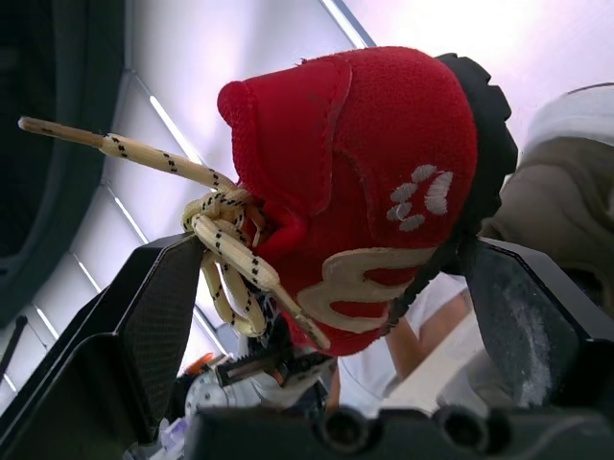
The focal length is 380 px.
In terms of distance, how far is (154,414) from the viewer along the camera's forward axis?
0.069 meters

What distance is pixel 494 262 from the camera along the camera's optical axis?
8.6 centimetres

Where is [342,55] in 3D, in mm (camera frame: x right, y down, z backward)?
(9, -44, -93)

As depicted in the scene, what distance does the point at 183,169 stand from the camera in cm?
10.7

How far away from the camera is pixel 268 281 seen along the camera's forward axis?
0.096 m

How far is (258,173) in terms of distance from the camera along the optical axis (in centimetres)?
9.3

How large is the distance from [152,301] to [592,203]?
183 millimetres

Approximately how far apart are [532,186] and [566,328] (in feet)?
0.430

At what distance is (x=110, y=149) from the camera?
104 millimetres

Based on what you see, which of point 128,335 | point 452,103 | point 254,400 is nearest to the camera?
point 128,335

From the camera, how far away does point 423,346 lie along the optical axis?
87.9cm

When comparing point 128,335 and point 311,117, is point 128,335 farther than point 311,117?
No

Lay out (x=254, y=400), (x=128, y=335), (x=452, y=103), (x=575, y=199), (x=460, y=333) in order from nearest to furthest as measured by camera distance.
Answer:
(x=128, y=335) → (x=452, y=103) → (x=575, y=199) → (x=254, y=400) → (x=460, y=333)

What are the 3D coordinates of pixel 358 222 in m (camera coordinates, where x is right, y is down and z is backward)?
(0.013, -0.002, -0.099)

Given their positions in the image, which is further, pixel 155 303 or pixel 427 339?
pixel 427 339

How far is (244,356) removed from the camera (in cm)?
25.9

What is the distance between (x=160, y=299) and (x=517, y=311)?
7.2 centimetres

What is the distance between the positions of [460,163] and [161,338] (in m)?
0.079

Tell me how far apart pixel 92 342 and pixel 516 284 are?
8.0 centimetres

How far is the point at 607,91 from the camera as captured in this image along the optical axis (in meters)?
0.171

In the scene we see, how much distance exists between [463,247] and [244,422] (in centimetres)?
8.1

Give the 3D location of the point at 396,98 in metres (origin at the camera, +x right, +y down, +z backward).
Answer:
(0.021, -0.031, -0.089)

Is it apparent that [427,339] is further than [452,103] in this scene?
Yes
